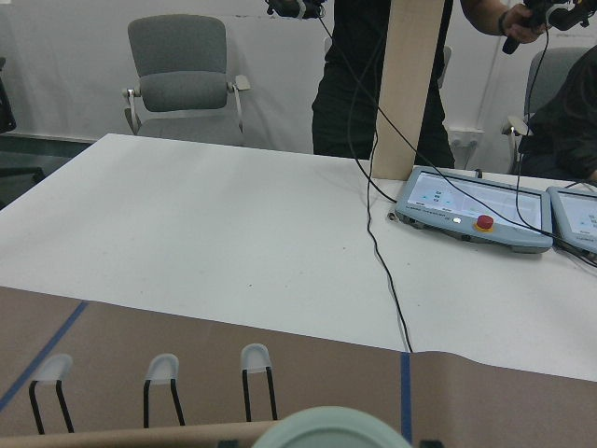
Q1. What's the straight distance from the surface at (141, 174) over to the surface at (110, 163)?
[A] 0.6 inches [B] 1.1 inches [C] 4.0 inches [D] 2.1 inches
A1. C

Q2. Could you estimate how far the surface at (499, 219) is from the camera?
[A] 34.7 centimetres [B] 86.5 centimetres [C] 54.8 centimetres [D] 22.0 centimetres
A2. B

